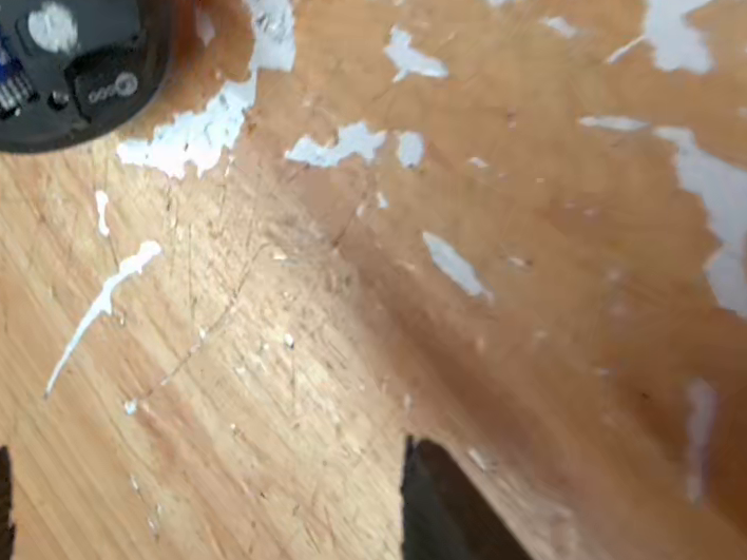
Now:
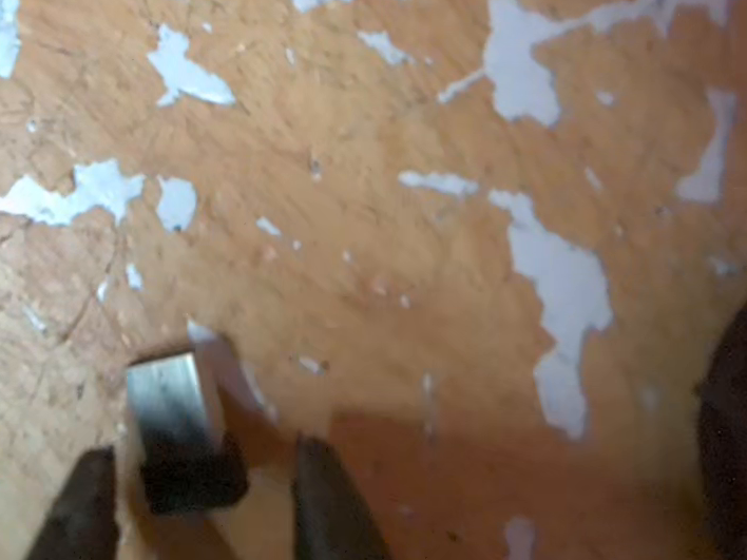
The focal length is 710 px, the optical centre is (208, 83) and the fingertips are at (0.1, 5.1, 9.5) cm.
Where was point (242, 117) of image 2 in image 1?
[454, 85]
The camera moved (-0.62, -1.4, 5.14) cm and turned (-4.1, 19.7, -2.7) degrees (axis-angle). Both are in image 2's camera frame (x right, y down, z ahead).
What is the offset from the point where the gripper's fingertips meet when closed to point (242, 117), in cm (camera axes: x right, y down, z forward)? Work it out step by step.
Same point in image 1: (454, 85)
Lens distortion: small
With the camera's turn undone = (454, 85) rotated by (4.1, -19.7, 2.7) degrees = (202, 40)
Disparity in y = 40 − 117 = -77 px
Pixels from centre = 40 − 83 = -43 px
Depth = (focal length × move down − pixels from centre × move ahead) ÷ disparity = (710 × (-1.4) − (-43) × 5.14) ÷ (-77) = (-994 − (-221.02)) ÷ (-77) = -772.98 ÷ (-77) = 10.0 cm
Right of the camera = (x − centre x) × depth ÷ focal length = (242 − 208) × 10.0 ÷ 710 = 0.5 cm
Down from the camera = (y − centre y) × depth ÷ focal length = (117 − 83) × 10.0 ÷ 710 = 0.5 cm
From the fingertips = (right, down, depth) − fingertips = (0.5, 0.5, 10.0) − (0.1, 5.1, 9.5) = (0.4, -4.6, 0.5) cm
Between the fingers? no
